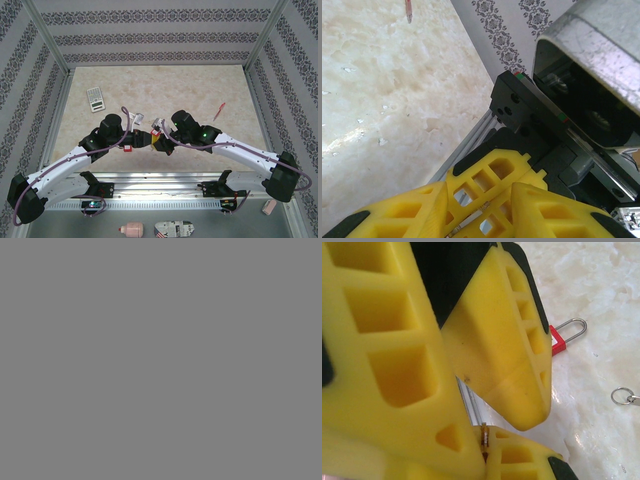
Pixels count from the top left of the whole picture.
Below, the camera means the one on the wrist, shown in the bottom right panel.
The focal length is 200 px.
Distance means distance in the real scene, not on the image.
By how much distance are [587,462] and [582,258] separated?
0.324 m

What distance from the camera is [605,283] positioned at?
29.8 centimetres

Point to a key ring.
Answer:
(622, 395)

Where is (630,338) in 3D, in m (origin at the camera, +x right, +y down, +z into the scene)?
(0.196, -0.032, 0.253)

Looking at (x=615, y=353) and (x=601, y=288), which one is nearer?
(x=615, y=353)

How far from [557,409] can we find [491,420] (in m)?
0.096

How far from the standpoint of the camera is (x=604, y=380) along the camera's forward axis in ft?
0.812

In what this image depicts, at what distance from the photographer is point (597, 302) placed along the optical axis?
29.3cm

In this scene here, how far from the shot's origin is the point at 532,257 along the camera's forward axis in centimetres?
38.8

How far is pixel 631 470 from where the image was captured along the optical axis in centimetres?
20.4

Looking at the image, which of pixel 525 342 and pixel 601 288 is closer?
pixel 525 342

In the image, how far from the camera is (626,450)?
0.212m

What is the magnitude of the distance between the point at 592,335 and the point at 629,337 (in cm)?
4.3

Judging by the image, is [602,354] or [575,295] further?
[575,295]

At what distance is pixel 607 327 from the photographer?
0.272 m

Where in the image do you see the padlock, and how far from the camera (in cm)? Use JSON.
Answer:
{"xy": [557, 343], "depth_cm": 27.5}

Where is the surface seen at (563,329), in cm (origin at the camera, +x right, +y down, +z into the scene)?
(12.7, -5.2, 29.9)

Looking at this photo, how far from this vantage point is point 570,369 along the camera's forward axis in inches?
10.68

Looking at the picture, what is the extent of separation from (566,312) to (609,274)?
0.087m
